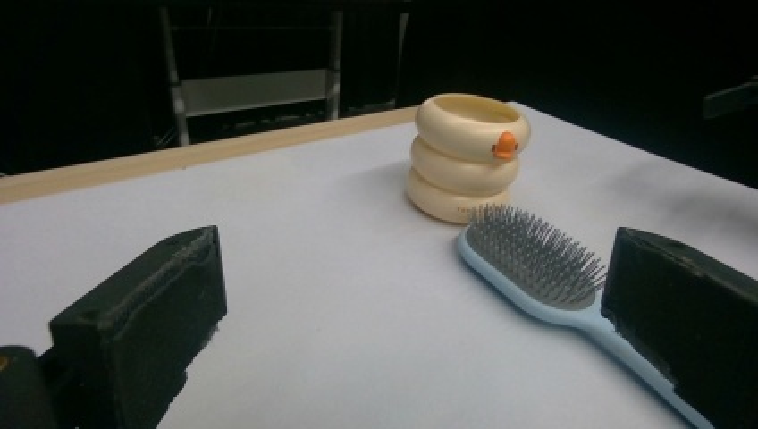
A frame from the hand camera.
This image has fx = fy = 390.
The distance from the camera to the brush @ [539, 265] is 28.4 cm.
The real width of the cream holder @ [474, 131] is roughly 9.8 cm.
